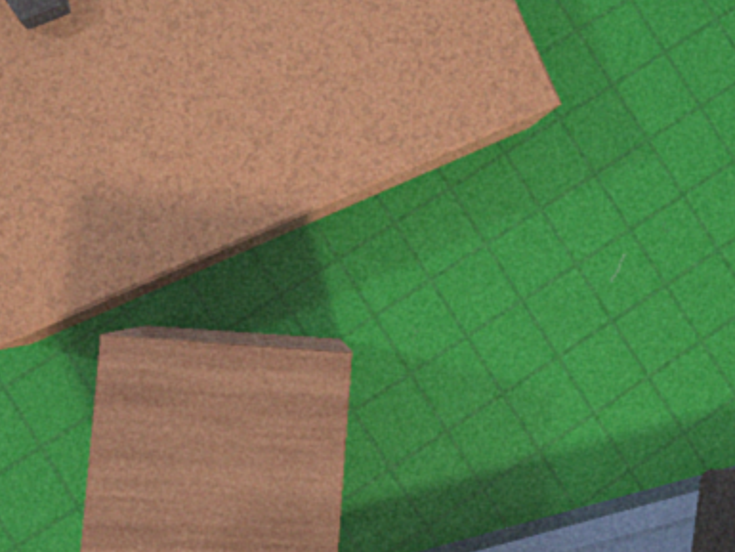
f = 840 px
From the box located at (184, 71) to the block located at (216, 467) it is 7.9cm.
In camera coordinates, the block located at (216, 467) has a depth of 15.3cm.
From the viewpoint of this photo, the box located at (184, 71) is 17.2cm away.
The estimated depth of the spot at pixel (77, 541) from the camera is 19.5cm.
